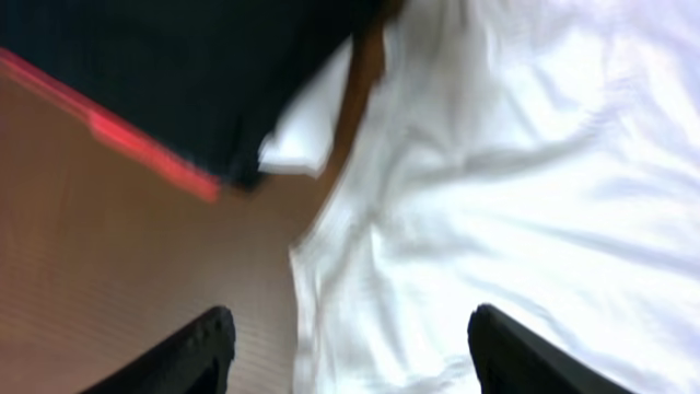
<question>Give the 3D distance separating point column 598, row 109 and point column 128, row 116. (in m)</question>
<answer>0.345</answer>
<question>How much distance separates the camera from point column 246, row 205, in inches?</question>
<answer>10.7</answer>
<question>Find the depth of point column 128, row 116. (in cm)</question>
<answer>18.4</answer>
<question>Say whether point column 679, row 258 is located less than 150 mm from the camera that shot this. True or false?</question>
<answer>false</answer>
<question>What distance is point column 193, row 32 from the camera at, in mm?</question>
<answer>184</answer>
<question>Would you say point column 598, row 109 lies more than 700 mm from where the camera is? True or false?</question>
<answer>false</answer>
